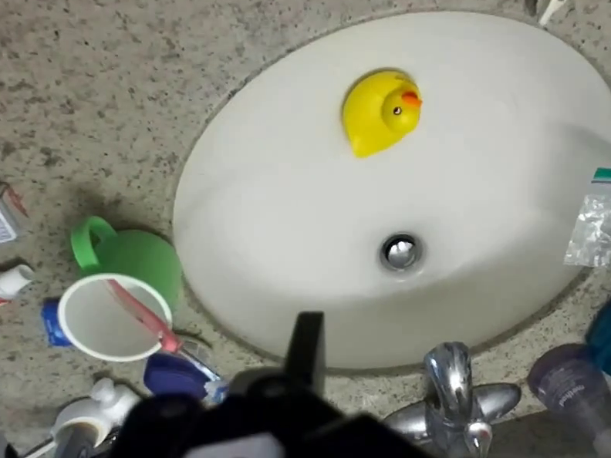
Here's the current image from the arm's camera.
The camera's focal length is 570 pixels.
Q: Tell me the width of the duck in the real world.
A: 67 mm
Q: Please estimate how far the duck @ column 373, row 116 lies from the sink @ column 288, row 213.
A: 116 mm
